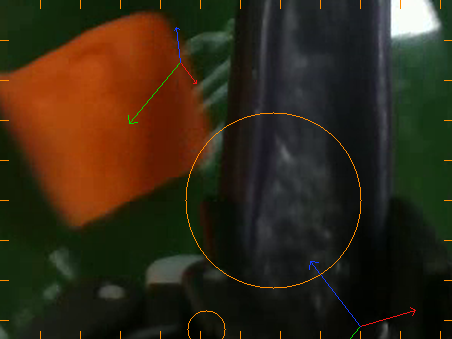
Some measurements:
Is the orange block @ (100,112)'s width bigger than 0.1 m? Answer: No.
